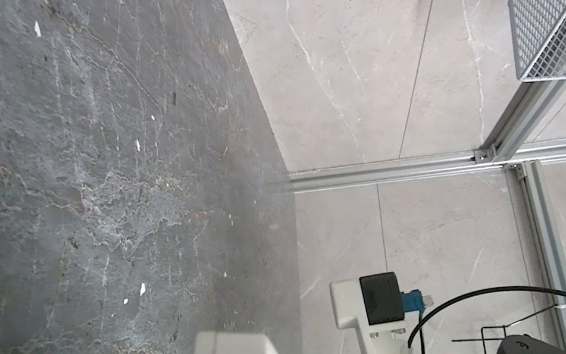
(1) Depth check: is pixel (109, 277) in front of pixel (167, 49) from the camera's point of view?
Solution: Yes.
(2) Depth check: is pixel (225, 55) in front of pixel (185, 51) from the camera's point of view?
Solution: No.
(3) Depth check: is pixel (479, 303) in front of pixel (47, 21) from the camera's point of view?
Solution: No.
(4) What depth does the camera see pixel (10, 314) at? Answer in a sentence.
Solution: I'd estimate 11.3cm.
